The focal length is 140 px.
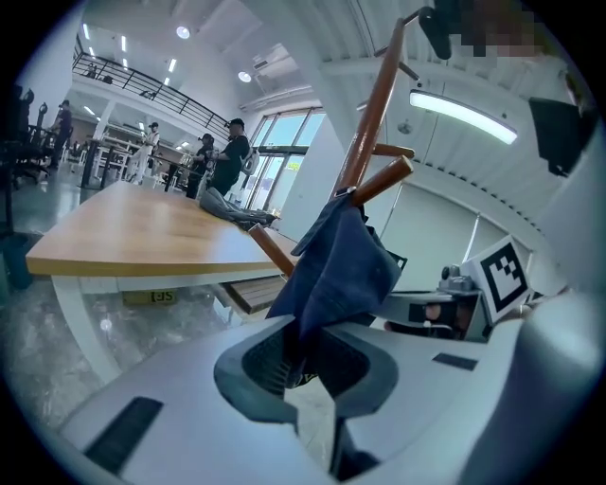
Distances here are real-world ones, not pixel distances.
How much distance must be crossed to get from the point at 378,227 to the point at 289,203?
2.202 m

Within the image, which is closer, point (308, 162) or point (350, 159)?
point (350, 159)

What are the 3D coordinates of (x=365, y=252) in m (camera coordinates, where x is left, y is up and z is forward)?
(-0.048, -0.007, 0.102)

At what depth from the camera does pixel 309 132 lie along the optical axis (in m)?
3.825

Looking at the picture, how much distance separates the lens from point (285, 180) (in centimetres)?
414.8

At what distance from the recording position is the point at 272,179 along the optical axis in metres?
4.429

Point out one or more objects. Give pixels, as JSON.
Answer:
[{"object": "blue cloth", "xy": [336, 270]}, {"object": "distance", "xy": [222, 162]}]

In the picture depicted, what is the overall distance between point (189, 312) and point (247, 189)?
4.956 meters

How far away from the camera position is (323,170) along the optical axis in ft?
10.415

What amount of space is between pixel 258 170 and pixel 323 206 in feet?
10.448

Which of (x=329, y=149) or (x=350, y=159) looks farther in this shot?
(x=329, y=149)

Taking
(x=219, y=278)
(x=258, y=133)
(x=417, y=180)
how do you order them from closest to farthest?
(x=219, y=278)
(x=417, y=180)
(x=258, y=133)

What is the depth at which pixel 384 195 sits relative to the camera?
8.430ft

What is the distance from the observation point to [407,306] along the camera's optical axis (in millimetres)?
116

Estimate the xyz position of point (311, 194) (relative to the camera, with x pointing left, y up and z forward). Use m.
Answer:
(-0.254, 1.163, 3.299)

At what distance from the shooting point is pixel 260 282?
1625mm

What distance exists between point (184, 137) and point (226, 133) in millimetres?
1998

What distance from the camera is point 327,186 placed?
3124 millimetres
